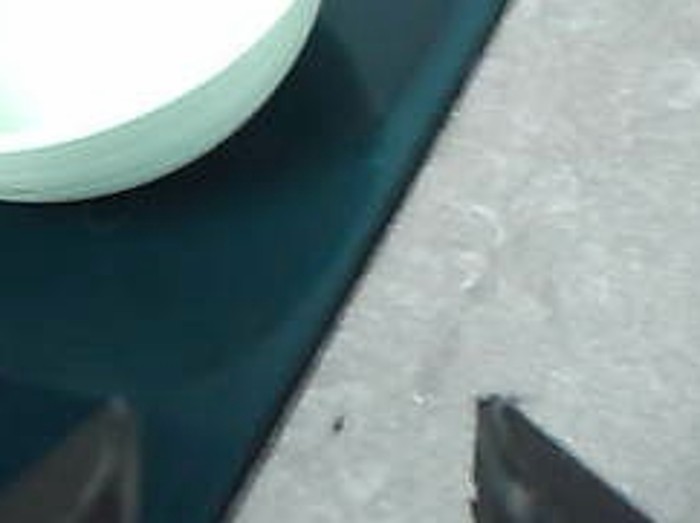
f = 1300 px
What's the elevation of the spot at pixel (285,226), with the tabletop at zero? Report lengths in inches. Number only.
0
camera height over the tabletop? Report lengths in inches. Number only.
10
